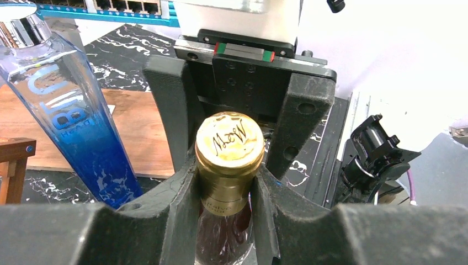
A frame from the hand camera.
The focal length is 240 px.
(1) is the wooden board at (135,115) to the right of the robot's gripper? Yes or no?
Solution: no
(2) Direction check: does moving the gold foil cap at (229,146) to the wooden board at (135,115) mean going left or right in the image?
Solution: left
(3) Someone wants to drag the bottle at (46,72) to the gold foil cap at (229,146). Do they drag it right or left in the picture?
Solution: right
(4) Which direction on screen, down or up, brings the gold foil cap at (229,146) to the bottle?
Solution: up
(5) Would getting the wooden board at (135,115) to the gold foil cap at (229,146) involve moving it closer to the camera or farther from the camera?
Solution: closer
